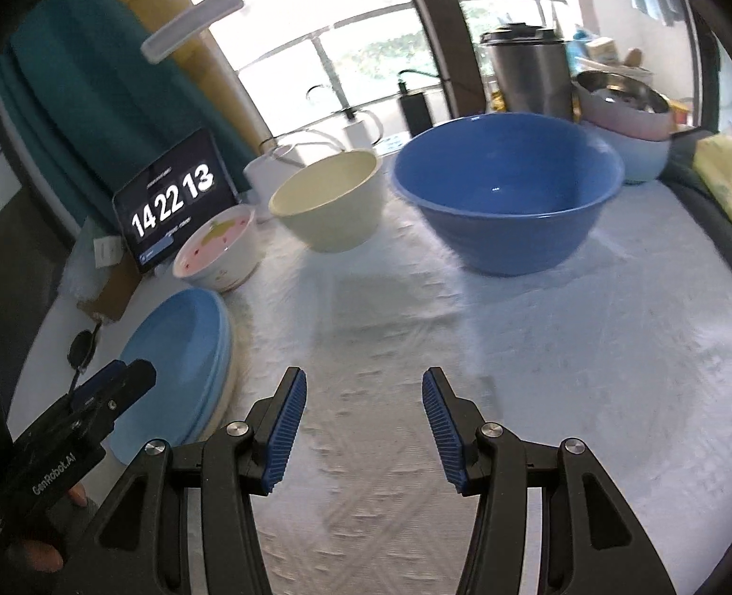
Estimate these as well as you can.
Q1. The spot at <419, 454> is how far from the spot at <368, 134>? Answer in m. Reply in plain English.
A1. Straight-line distance, the spot at <368, 134> to the spot at <419, 454>: 0.353 metres.

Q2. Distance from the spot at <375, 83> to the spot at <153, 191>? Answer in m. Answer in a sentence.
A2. The direct distance between the spot at <153, 191> and the spot at <375, 83> works out to 1.702 metres.

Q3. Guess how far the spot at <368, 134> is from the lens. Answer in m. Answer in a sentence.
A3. The spot at <368, 134> lies at roughly 0.334 metres from the camera.

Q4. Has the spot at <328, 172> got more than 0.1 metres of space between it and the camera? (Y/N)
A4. Y

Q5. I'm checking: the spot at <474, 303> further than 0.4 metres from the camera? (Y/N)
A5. N

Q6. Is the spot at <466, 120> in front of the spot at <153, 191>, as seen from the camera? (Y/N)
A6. Y

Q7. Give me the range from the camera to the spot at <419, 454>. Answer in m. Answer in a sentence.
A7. Judging by eye, the spot at <419, 454> is 0.147 metres from the camera.

